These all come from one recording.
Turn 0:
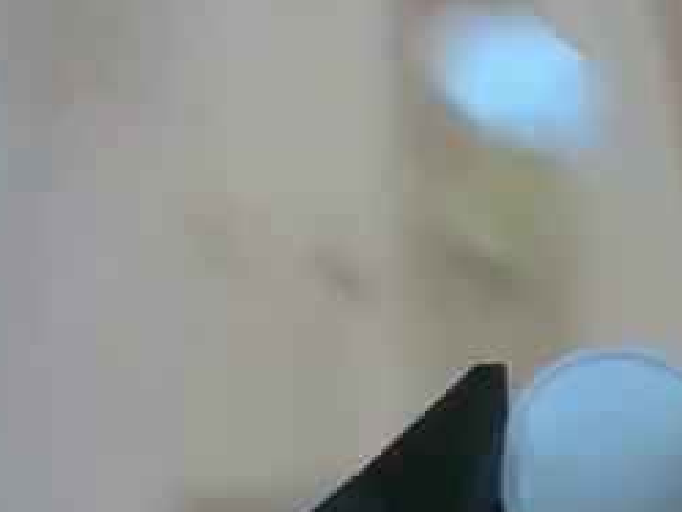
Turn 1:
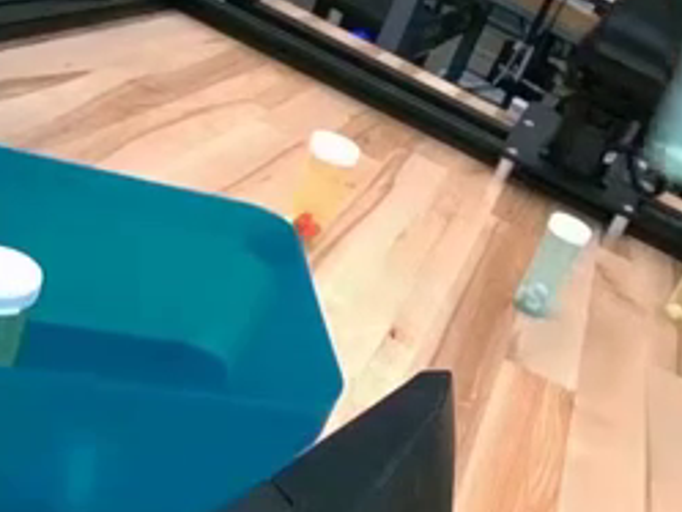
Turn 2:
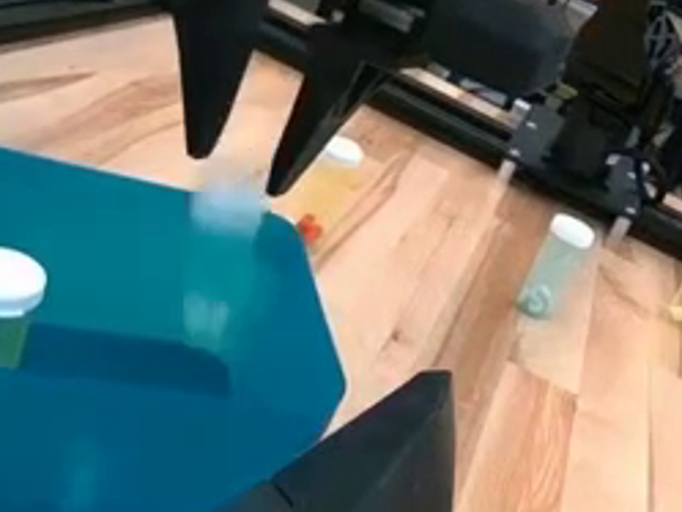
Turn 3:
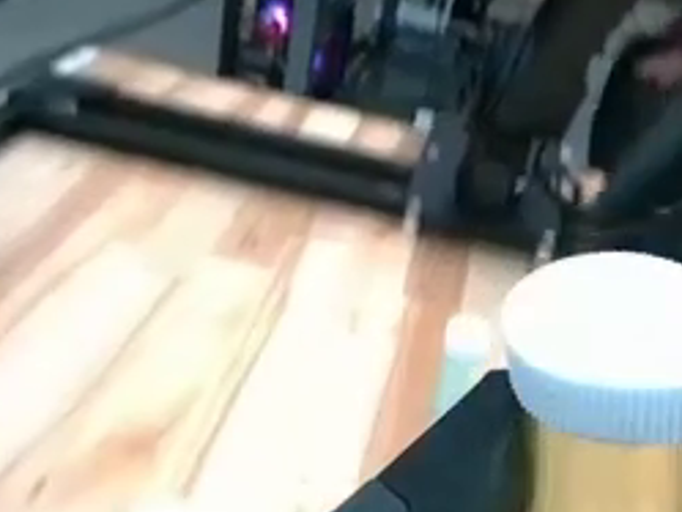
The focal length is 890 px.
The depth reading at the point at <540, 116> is 63.9 centimetres.
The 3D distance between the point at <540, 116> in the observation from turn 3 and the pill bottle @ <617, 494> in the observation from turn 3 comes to 58.0 centimetres.
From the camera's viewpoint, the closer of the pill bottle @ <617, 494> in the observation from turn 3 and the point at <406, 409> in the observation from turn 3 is the pill bottle @ <617, 494> in the observation from turn 3.
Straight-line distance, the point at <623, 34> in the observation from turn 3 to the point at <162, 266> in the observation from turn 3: 34.3 centimetres.
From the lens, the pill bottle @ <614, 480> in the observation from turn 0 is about 8.4 centimetres away.
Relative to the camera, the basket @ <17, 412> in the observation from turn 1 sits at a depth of 27.0 centimetres.
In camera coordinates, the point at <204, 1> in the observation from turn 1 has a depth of 82.0 centimetres.
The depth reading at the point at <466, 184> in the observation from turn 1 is 70.7 centimetres.
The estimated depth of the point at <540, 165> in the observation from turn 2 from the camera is 74.2 centimetres.
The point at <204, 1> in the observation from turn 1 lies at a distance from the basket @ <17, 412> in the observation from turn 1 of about 61.2 centimetres.
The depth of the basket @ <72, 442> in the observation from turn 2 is 27.8 centimetres.
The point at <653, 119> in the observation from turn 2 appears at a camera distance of 67.7 centimetres.
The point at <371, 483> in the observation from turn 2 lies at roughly 7.6 centimetres from the camera.
